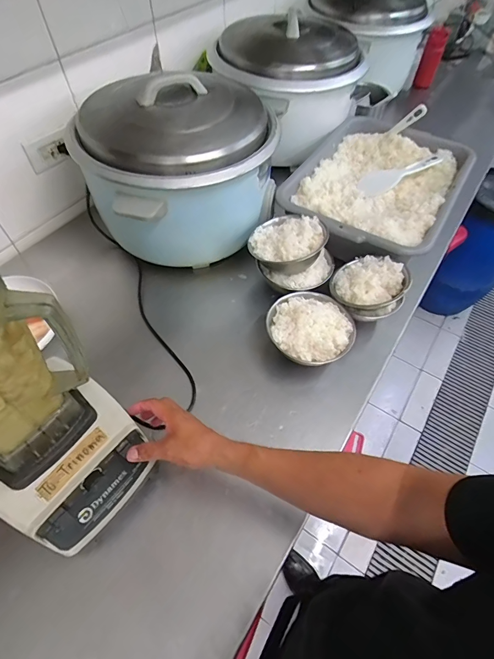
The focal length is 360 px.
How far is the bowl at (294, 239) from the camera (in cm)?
79.1
